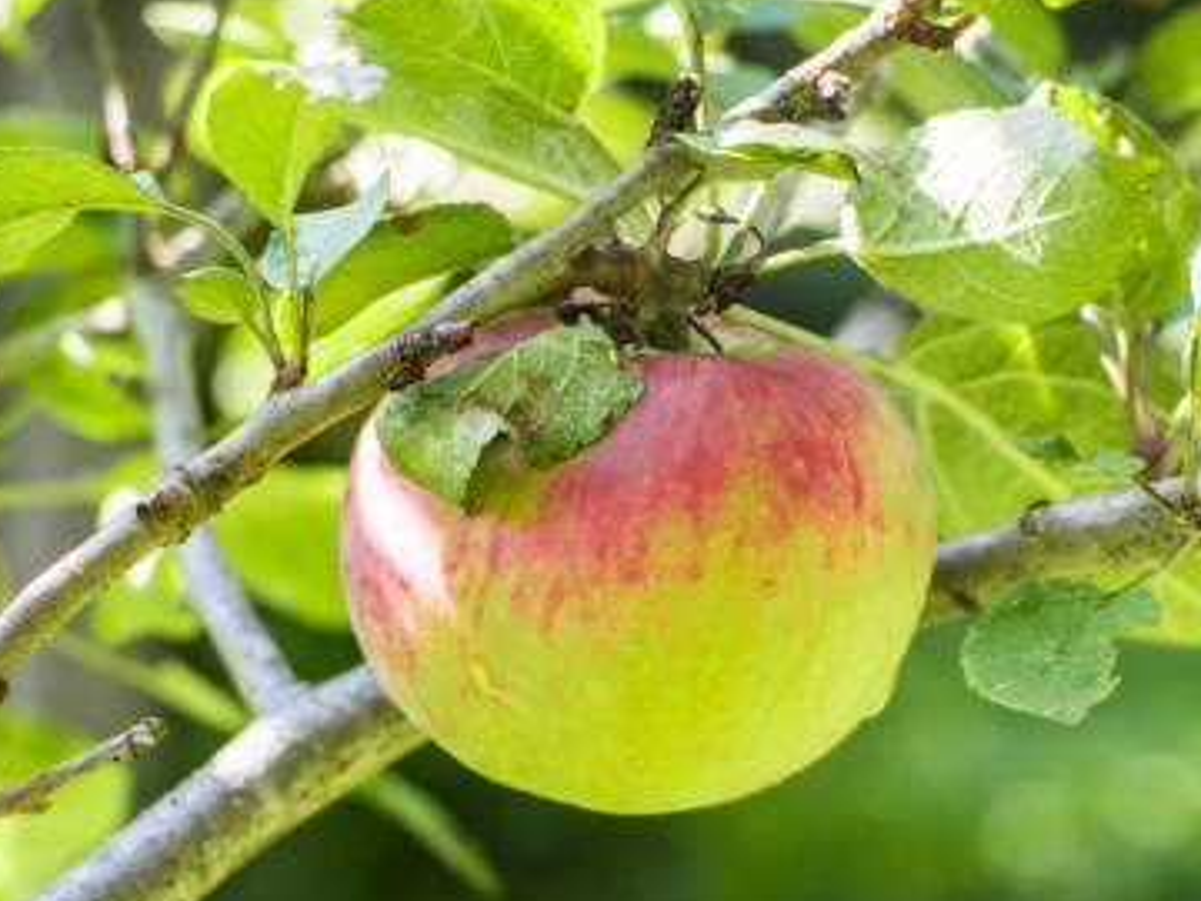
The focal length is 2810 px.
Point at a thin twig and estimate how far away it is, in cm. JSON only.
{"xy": [201, 542], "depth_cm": 41.7}
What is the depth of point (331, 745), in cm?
37.2
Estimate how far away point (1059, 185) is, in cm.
30.9
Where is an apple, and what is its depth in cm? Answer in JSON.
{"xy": [655, 585], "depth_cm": 32.5}
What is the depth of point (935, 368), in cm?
38.1
